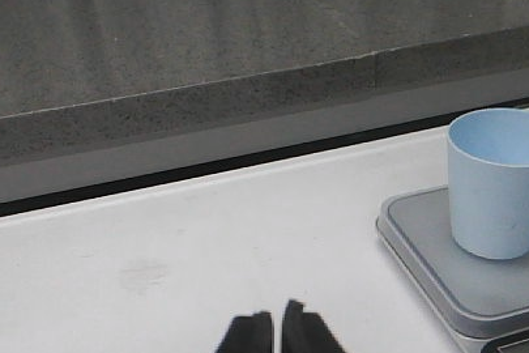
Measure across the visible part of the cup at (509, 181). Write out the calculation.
Actual span ≈ 10.1 cm
Opposite edges: (509, 109), (509, 258)
Span in pixels = 258 - 109 = 149 px
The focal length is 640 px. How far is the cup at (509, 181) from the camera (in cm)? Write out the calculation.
Depth = focal length * actual span / span in pixels = 640 * 10.1 / 149 = 43.4 cm
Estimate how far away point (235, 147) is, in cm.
63.0
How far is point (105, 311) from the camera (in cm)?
47.6
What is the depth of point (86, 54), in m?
0.65
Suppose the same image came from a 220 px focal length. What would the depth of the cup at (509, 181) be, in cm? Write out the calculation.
Depth = focal length * actual span / span in pixels = 220 * 10.1 / 149 = 14.9 cm
